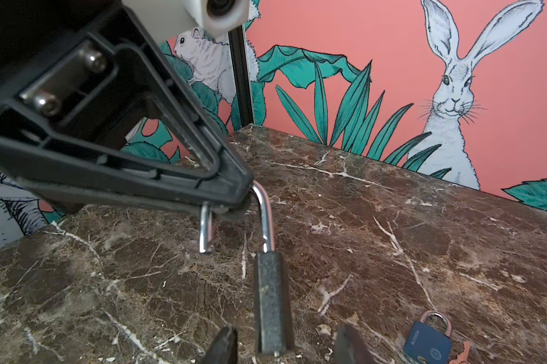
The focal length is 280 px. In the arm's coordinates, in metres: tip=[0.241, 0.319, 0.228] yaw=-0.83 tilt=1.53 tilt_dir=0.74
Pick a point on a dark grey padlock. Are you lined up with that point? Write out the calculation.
Dark grey padlock: pixel (273, 306)
Where the gripper would land if lowered vertically: (281, 340)
Offset right in the picture ≈ -0.002 m
Offset up in the picture ≈ 0.002 m
Picture right, in the arm's axes = (cos(yaw), sin(yaw)) = (cos(-0.83), sin(-0.83)) = (0.675, -0.738)
Picture up, in the arm's axes = (-sin(yaw), cos(yaw)) = (0.738, 0.675)
Move = offset right * picture right + offset up * picture up = -0.002 * (0.675, -0.738) + 0.002 * (0.738, 0.675) = (0.000, 0.003) m
Goal = tip + move = (0.241, 0.319) + (0.000, 0.003) = (0.241, 0.322) m
Distance to move = sqrt(0.000^2 + 0.003^2) = 0.003 m
Lined up (within 0.02 m)? 0.003 < 0.02, so yes
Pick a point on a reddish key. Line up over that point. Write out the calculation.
Reddish key: pixel (460, 363)
Where the gripper would land if lowered vertically: (281, 340)
Offset right in the picture ≈ 0.167 m
Offset up in the picture ≈ 0.102 m, after correcting for the viewing angle (in raw pixels, the point is below the landing spot)
Picture right, in the arm's axes = (cos(yaw), sin(yaw)) = (cos(-0.83), sin(-0.83)) = (0.675, -0.738)
Picture up, in the arm's axes = (-sin(yaw), cos(yaw)) = (0.738, 0.675)
Move = offset right * picture right + offset up * picture up = 0.167 * (0.675, -0.738) + 0.102 * (0.738, 0.675) = (0.188, -0.054) m
Goal = tip + move = (0.241, 0.319) + (0.188, -0.054) = (0.429, 0.265) m
Distance to move = sqrt(0.188^2 + (-0.054)^2) = 0.196 m
Lined up to begin with (within 0.02 m)? 0.196 >= 0.02, so no
